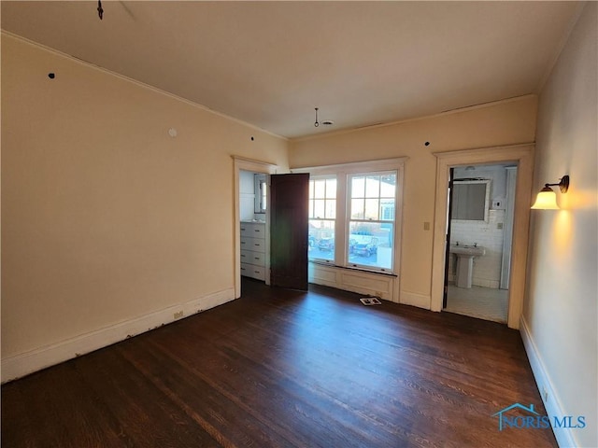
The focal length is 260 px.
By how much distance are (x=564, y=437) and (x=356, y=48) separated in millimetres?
2968

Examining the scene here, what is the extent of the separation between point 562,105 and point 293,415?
10.2ft

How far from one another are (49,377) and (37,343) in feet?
1.05

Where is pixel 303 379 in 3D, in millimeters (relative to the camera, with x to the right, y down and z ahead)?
(36, 1341, 2221)

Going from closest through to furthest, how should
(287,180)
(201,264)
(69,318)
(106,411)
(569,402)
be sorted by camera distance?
(569,402), (106,411), (69,318), (201,264), (287,180)

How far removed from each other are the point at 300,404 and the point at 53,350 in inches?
90.0

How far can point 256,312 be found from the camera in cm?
360

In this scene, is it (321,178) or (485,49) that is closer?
(485,49)

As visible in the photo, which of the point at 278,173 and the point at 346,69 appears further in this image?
the point at 278,173

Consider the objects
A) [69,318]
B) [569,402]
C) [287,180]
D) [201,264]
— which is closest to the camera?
[569,402]

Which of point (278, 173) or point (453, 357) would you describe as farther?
point (278, 173)

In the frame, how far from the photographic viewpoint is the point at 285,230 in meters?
4.66

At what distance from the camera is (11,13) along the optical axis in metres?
1.81

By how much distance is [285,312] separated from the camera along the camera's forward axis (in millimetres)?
3619

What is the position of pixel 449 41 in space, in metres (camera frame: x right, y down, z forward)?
(1.19, -1.44, 2.03)

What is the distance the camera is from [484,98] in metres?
3.07

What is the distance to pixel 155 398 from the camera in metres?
2.00

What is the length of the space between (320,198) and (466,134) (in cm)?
242

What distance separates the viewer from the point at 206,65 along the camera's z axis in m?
2.45

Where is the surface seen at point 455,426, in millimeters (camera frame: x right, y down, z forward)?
(1064, 1375, 1752)

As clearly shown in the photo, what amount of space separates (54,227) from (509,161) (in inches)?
192

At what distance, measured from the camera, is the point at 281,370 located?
7.68 feet

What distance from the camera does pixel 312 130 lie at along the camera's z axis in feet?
14.6
